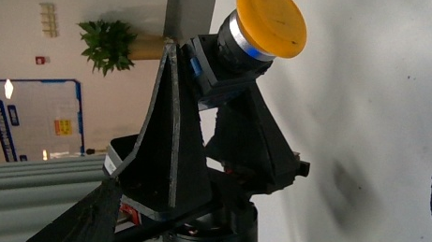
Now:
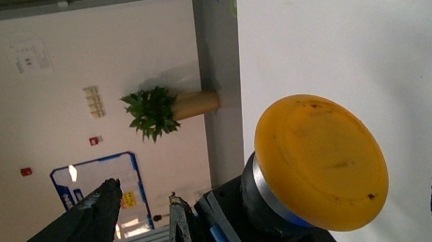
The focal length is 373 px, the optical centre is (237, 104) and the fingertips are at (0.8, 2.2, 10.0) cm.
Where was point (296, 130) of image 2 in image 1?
out of view
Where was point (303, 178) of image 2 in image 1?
[259, 19]
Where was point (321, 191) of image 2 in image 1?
[268, 28]
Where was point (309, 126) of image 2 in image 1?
out of view
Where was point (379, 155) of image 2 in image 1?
[304, 28]
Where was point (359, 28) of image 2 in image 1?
out of view
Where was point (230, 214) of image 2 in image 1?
[206, 51]
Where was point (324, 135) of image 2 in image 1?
[276, 6]
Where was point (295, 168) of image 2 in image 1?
[257, 12]
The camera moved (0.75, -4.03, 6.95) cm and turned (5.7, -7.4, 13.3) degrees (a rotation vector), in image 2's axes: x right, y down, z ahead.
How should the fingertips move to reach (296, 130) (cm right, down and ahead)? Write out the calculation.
In image 1: out of view, so can't triangulate
Depth ~ 9.2 cm
Right of the camera = (x - centre x) * depth / focal length = (296 - 237) * 9.2 / 373 = 1.5 cm
Down from the camera = (y - centre y) * depth / focal length = (130 - 104) * 9.2 / 373 = 0.6 cm
Offset = (right, down, depth) - fingertips = (1.5, 0.6, 9.2) - (0.8, 2.2, 10.0) = (0.7, -1.6, -0.8) cm
Between the fingers? no
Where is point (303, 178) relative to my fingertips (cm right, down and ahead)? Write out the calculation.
In image 1: (259, 19)
Lens distortion: small
With the camera's turn undone = (259, 19) rotated by (-5.7, 7.4, -13.3) degrees = (291, 48)
Shift in y = 48 - 178 = -130 px
Pixels from centre = 48 - 104 = -56 px
Depth = (focal length * move down - pixels from centre * move ahead) / shift = (373 * (-4.03) - (-56) * 6.95) / (-130) = (-1503.19 - (-389.2)) / (-130) = -1113.99 / (-130) = 8.6 cm
Right of the camera = (x - centre x) * depth / focal length = (303 - 237) * 8.6 / 373 = 1.5 cm
Down from the camera = (y - centre y) * depth / focal length = (178 - 104) * 8.6 / 373 = 1.7 cm
Offset = (right, down, depth) - fingertips = (1.5, 1.7, 8.6) - (0.8, 2.2, 10.0) = (0.7, -0.5, -1.4) cm
Between the fingers? maybe
